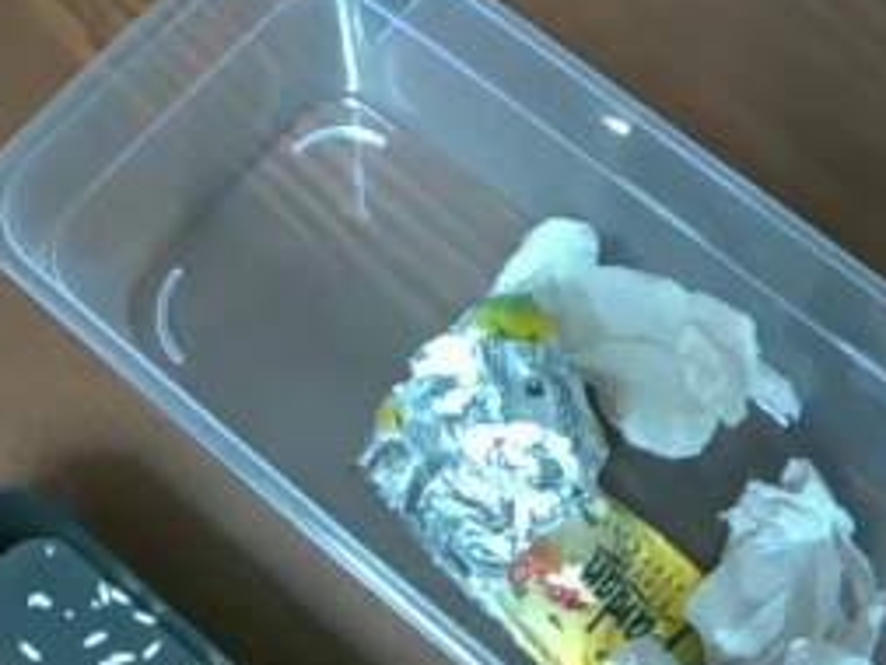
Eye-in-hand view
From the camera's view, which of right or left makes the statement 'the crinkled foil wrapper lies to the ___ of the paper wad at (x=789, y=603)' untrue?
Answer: Right.
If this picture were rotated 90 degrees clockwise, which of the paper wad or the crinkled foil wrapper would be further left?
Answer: The paper wad.
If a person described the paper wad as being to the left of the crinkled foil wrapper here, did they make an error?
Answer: Yes.
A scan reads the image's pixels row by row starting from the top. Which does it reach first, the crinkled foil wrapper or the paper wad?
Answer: The crinkled foil wrapper.
